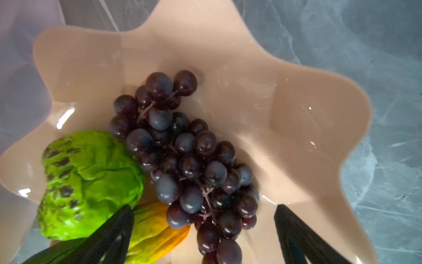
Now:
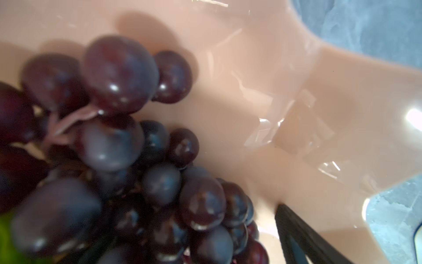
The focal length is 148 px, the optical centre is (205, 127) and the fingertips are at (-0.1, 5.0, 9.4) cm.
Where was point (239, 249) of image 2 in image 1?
[233, 186]
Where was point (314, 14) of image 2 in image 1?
[290, 11]
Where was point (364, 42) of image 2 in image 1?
[347, 19]
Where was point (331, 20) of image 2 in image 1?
[307, 12]
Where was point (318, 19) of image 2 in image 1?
[295, 14]
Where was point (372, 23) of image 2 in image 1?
[352, 4]
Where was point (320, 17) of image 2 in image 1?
[296, 13]
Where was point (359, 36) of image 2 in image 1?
[341, 16]
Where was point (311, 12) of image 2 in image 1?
[287, 11]
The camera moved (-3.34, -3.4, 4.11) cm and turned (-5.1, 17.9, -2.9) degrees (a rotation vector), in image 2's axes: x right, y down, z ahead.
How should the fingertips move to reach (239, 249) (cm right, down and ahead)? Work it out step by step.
In image 1: (233, 186)
Lens distortion: small
With the camera's turn undone = (233, 186) rotated by (5.1, -17.9, 2.9) degrees = (184, 171)
Disparity in y = 171 - 249 = -78 px
Pixels from centre = 171 - 127 = 44 px
Depth = (focal length × move down - pixels from centre × move ahead) / disparity = (148 × (-3.4) - 44 × 4.11) / (-78) = (-503.2 - 180.84) / (-78) = -684.04 / (-78) = 8.8 cm
Right of the camera ≈ 2.0 cm
Down from the camera ≈ 6.8 cm
Offset = (right, down, depth) - fingertips = (2.0, 6.8, 8.8) - (-0.1, 5.0, 9.4) = (2.1, 1.8, -0.6) cm
Between the fingers? maybe
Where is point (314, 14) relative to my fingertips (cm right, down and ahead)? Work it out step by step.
In image 1: (290, 11)
Lens distortion: small
With the camera's turn undone = (290, 11) rotated by (5.1, -17.9, 2.9) degrees = (246, 8)
Disparity in x = 246 - 314 = -68 px
Pixels from centre = 246 - 205 = 41 px
Depth = (focal length × move right - pixels from centre × move ahead) / disparity = (148 × (-3.34) - 41 × 4.11) / (-68) = (-494.32 - 168.51) / (-68) = -662.83 / (-68) = 9.7 cm
Right of the camera ≈ 7.2 cm
Down from the camera ≈ -7.0 cm
Offset = (right, down, depth) - fingertips = (7.2, -7.0, 9.7) - (-0.1, 5.0, 9.4) = (7.3, -12.0, 0.3) cm
Between the fingers? no
